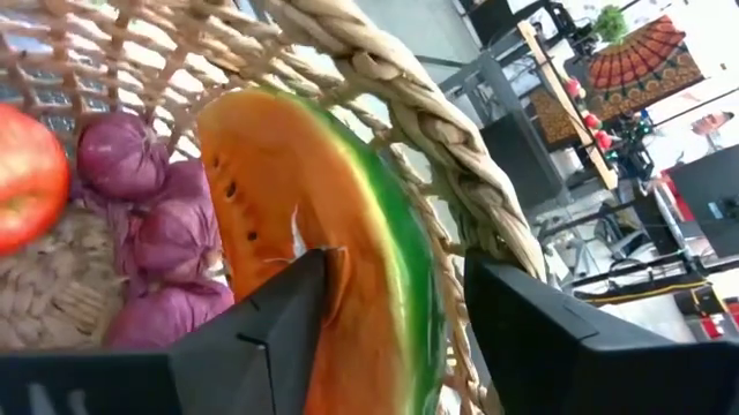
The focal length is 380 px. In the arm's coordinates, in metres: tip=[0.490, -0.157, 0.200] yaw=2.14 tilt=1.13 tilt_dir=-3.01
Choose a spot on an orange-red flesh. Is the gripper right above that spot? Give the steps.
Orange-red flesh: at (365, 277)
Where the gripper would land: (401, 271)
Gap right in the image ≈ -0.015 m
Gap up in the image ≈ -0.006 m
Image right, in the arm's axes = (cos(yaw), sin(yaw)) = (cos(2.14), sin(2.14)) = (-0.539, 0.842)
Image up, in the arm's axes = (-sin(yaw), cos(yaw)) = (-0.842, -0.539)
Move = gap right × image right + gap up × image up = -0.015 × (-0.539, 0.842) + (-0.006) × (-0.842, -0.539) = (0.013, -0.009) m
Goal = tip + move = (0.490, -0.157) + (0.013, -0.009) = (0.503, -0.166) m
Length of the move = √(0.013² + (-0.009)²) = 0.016 m
Lined up (within 0.02 m)? 0.016 < 0.02, so yes
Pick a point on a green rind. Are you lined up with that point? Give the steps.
Green rind: at (426, 302)
Where the gripper would land: (401, 271)
Gap right in the image ≈ 0.003 m
Gap up in the image ≈ -0.010 m
Image right, in the arm's axes = (cos(yaw), sin(yaw)) = (cos(2.14), sin(2.14)) = (-0.539, 0.842)
Image up, in the arm's axes = (-sin(yaw), cos(yaw)) = (-0.842, -0.539)
Move = gap right × image right + gap up × image up = 0.003 × (-0.539, 0.842) + (-0.010) × (-0.842, -0.539) = (0.007, 0.008) m
Goal = tip + move = (0.490, -0.157) + (0.007, 0.008) = (0.497, -0.149) m
Length of the move = √(0.007² + 0.008²) = 0.011 m
Lined up (within 0.02 m)? 0.011 < 0.02, so yes
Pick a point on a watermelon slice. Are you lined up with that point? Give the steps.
Watermelon slice: at (313, 186)
Where the gripper would land: (401, 271)
Gap right in the image ≈ -0.030 m
Gap up in the image ≈ 0.018 m
Image right, in the arm's axes = (cos(yaw), sin(yaw)) = (cos(2.14), sin(2.14)) = (-0.539, 0.842)
Image up, in the arm's axes = (-sin(yaw), cos(yaw)) = (-0.842, -0.539)
Move = gap right × image right + gap up × image up = -0.030 × (-0.539, 0.842) + 0.018 × (-0.842, -0.539) = (0.001, -0.035) m
Goal = tip + move = (0.490, -0.157) + (0.001, -0.035) = (0.491, -0.192) m
Length of the move = √(0.001² + (-0.035)²) = 0.035 m
Lined up (within 0.02 m)? 0.035 ≥ 0.02, so no
